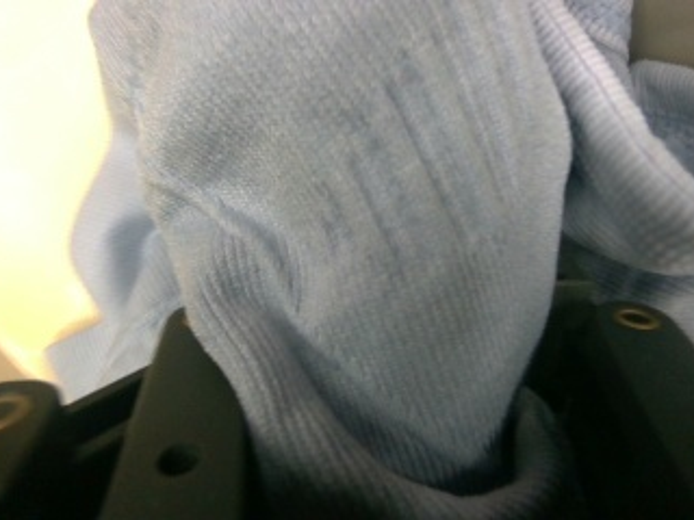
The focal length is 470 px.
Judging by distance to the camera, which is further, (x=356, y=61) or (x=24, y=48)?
(x=24, y=48)

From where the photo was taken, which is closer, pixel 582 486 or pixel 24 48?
pixel 582 486

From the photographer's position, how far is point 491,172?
0.065 m

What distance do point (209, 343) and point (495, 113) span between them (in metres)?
0.052

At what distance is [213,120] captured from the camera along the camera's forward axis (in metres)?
0.066

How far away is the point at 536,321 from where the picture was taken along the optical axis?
0.074m

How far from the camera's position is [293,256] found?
67 mm

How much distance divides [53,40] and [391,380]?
0.471ft

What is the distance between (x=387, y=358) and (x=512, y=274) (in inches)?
0.88

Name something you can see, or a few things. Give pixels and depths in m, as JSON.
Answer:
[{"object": "blue cloth", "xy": [358, 217], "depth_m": 0.064}]

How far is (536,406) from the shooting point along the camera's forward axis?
7.8 cm

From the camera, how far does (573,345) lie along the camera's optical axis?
7.7 centimetres

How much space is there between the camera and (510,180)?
0.066m

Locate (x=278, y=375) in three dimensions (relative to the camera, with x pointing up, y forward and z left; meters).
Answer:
(-0.015, 0.063, 0.009)

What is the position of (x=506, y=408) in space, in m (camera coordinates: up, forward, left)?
(-0.023, 0.073, -0.025)

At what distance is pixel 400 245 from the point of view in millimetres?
64
